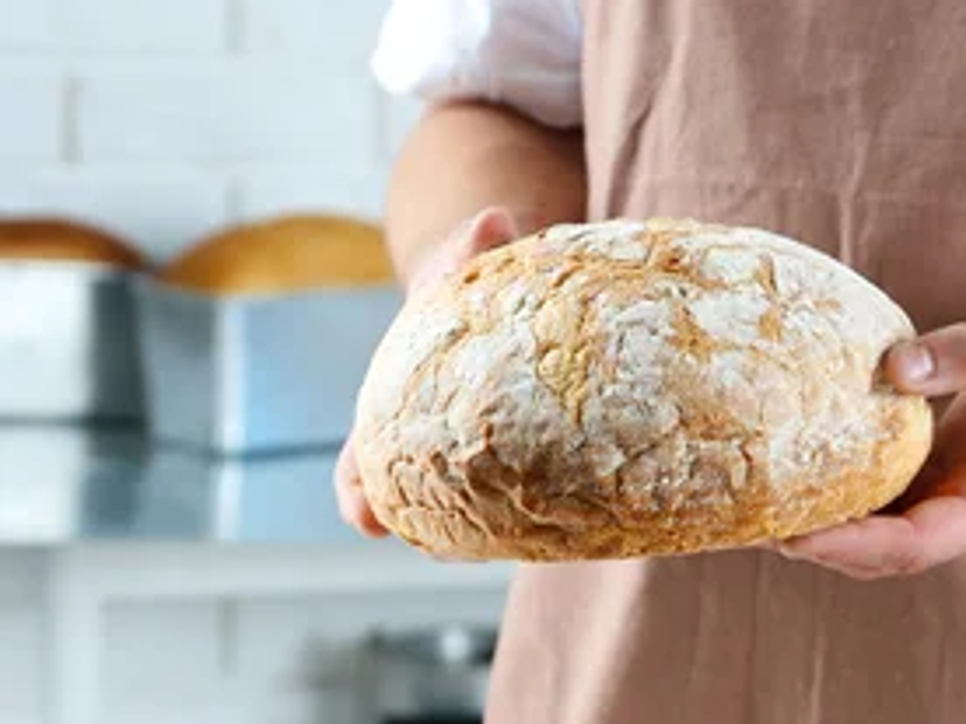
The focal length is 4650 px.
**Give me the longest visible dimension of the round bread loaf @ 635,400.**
0.22 m

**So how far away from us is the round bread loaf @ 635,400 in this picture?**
1.82 m

